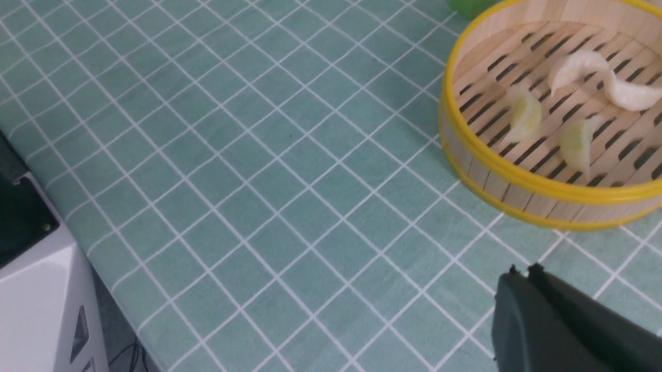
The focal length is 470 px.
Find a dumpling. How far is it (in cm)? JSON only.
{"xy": [525, 105], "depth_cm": 40.0}
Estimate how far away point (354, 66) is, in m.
0.508
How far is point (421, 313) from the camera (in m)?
0.382
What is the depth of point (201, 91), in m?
0.520
